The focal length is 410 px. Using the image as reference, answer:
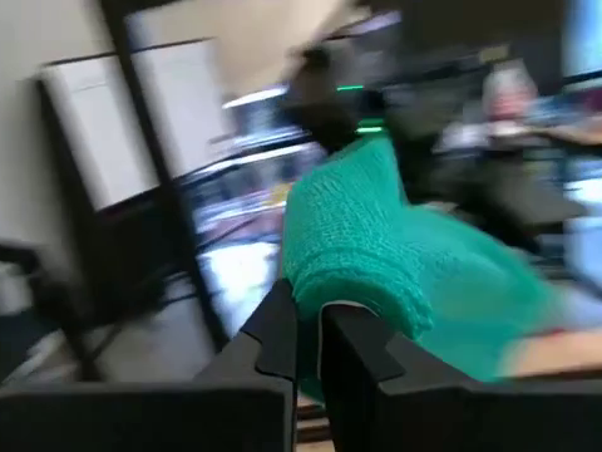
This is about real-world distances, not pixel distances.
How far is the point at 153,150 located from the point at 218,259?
119.74 inches

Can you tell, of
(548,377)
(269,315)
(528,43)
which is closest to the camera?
(269,315)

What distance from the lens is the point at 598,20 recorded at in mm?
2963

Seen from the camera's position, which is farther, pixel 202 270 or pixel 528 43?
pixel 528 43

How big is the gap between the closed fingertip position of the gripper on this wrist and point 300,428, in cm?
77.0

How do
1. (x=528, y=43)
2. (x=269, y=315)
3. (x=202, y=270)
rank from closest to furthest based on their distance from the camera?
(x=269, y=315)
(x=202, y=270)
(x=528, y=43)

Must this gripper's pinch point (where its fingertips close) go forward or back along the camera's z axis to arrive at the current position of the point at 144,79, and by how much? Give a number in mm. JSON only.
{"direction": "forward", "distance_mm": 431}

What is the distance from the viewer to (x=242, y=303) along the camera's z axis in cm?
279.2

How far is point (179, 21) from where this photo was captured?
9.890ft

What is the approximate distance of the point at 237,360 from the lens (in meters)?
0.063

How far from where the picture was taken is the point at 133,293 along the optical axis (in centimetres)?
265.9

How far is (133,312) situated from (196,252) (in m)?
2.331

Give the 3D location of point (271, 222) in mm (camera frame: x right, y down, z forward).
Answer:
(-269, -28, 3602)

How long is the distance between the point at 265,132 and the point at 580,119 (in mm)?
2115

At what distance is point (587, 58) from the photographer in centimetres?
303.4

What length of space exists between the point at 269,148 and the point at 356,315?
3.418 m

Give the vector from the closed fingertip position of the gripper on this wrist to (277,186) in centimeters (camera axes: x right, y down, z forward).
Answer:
(-21.1, -36.5, 343.2)

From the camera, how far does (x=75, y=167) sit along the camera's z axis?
95.00 inches

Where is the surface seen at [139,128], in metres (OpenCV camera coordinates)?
(-0.227, -0.137, 0.550)

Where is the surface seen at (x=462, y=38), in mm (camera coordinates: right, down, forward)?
(1147, -1344, 2969)

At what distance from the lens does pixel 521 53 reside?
299.2cm

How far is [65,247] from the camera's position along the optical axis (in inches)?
108.12

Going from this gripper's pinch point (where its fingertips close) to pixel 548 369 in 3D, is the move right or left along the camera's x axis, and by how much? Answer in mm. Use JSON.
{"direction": "right", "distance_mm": 473}

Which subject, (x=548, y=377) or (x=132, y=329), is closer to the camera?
(x=548, y=377)

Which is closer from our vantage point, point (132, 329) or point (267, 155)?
point (132, 329)

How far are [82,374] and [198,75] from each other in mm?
2701

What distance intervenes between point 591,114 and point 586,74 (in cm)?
123.8
